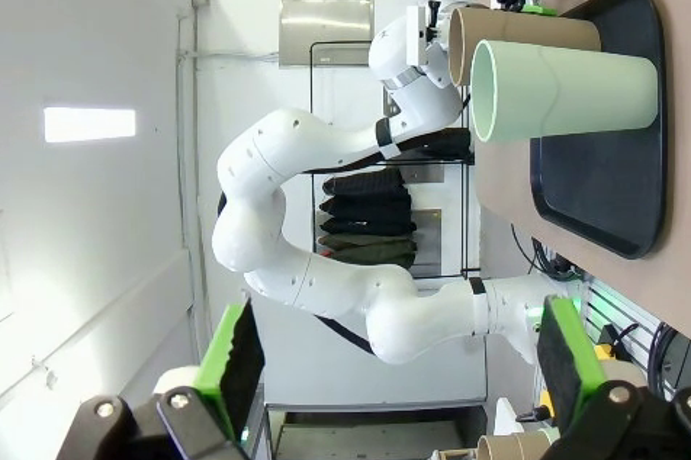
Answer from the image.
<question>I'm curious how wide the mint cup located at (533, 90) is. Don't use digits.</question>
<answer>Seven centimetres</answer>
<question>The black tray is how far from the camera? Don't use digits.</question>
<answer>Fifty-five centimetres</answer>
